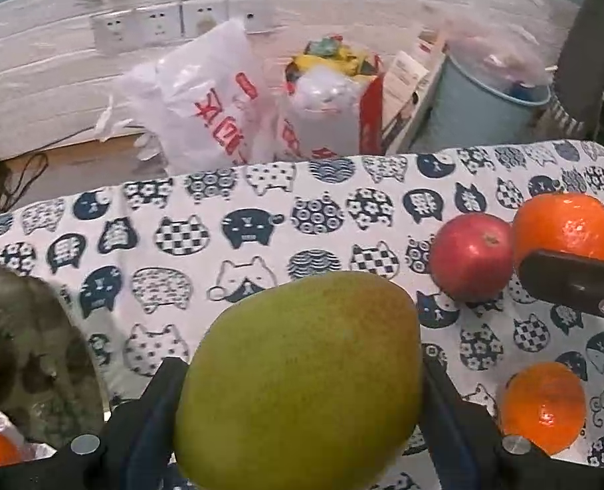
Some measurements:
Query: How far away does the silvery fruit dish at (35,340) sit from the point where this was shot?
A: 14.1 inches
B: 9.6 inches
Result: B
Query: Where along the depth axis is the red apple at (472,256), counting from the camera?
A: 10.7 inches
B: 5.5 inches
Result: A
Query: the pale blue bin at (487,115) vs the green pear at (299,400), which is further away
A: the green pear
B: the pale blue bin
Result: B
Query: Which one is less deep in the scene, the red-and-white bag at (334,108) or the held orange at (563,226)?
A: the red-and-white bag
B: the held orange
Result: B
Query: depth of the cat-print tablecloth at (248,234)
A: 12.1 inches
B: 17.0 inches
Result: A
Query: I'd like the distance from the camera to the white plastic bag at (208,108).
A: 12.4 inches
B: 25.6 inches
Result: B
